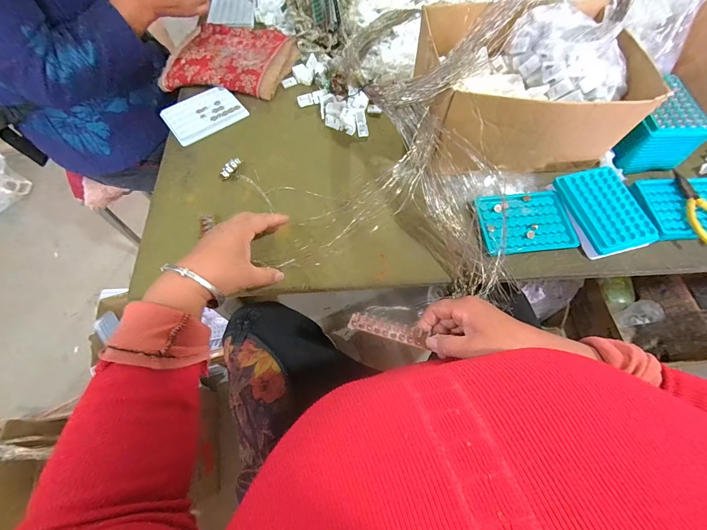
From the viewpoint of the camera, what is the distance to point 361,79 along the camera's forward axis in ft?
1.528

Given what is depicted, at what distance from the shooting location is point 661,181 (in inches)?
19.22

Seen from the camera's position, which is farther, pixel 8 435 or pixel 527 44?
pixel 8 435

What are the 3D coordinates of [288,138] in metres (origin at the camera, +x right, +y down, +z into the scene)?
(-0.114, -0.221, 0.549)

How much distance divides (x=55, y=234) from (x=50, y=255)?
0.340 feet

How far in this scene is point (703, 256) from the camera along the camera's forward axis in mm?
453

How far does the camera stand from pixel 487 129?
0.422 meters

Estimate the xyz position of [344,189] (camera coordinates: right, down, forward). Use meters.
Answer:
(-0.014, -0.120, 0.502)

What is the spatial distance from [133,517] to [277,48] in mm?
720

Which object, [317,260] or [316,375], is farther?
[316,375]

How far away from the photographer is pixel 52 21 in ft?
1.690

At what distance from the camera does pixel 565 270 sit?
0.441 metres

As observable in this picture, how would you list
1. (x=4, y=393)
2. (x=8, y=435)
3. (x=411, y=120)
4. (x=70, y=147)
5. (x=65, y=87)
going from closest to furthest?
(x=411, y=120), (x=65, y=87), (x=70, y=147), (x=8, y=435), (x=4, y=393)

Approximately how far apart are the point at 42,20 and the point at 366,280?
665mm

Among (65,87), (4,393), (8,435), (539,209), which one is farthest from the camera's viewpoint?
(4,393)

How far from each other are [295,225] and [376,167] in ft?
0.569

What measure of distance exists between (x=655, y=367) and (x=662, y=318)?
1051 millimetres

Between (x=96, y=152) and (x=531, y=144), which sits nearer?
(x=531, y=144)

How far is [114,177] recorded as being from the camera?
75.1 cm

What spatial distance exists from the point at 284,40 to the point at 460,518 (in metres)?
0.758

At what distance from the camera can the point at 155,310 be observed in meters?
0.298

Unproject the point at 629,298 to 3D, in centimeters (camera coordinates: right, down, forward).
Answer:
(91.3, 11.0, 104.2)

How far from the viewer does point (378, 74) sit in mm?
597
